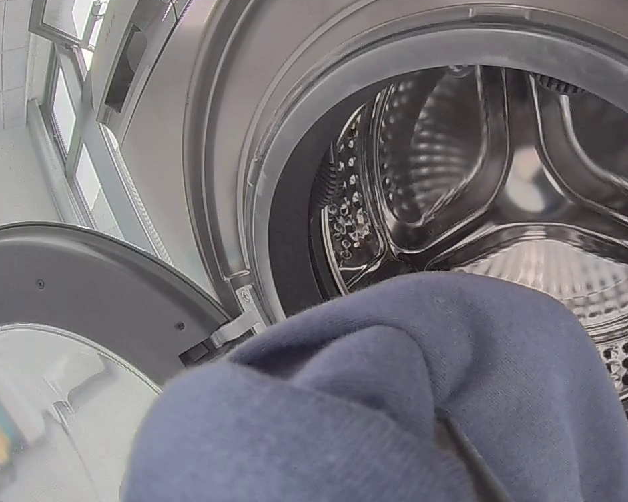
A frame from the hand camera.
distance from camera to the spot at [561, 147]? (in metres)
Its depth is about 0.307 metres.

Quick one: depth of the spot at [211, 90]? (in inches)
Estimated at 8.5 inches.

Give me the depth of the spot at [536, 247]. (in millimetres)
Somewhere near 390 millimetres.

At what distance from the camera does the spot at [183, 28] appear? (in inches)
7.9 inches, roughly.

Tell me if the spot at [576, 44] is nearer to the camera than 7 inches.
yes

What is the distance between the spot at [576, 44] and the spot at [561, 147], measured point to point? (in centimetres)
Best guess: 29.7 centimetres.

